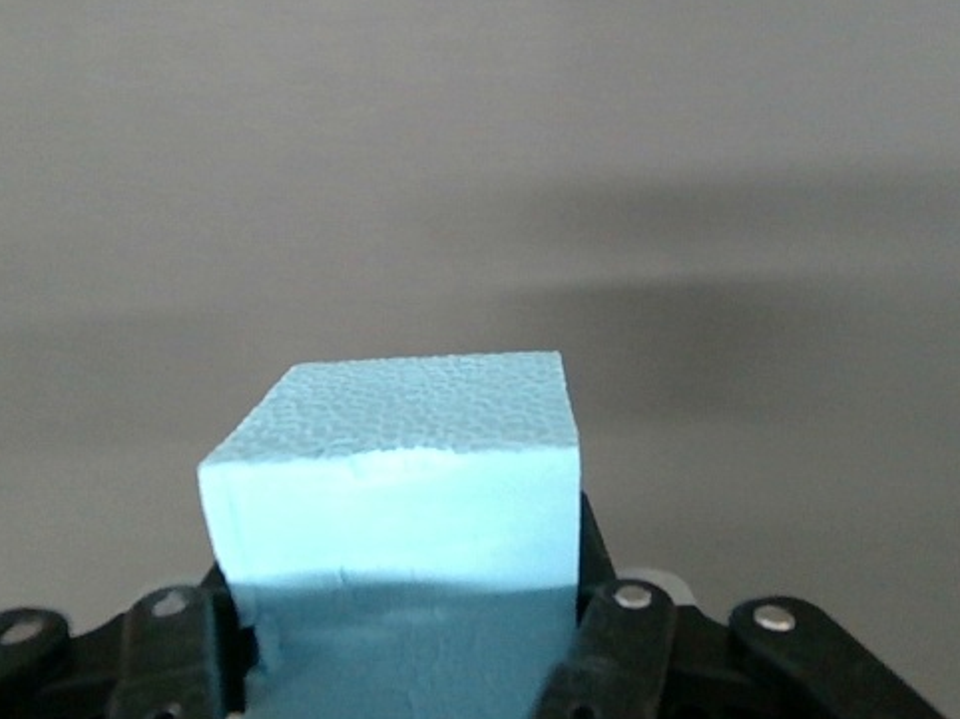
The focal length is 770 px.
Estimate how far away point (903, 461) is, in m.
0.391
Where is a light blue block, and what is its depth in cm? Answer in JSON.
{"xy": [391, 502], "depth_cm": 11.7}
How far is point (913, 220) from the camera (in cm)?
35.9
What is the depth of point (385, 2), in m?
0.343
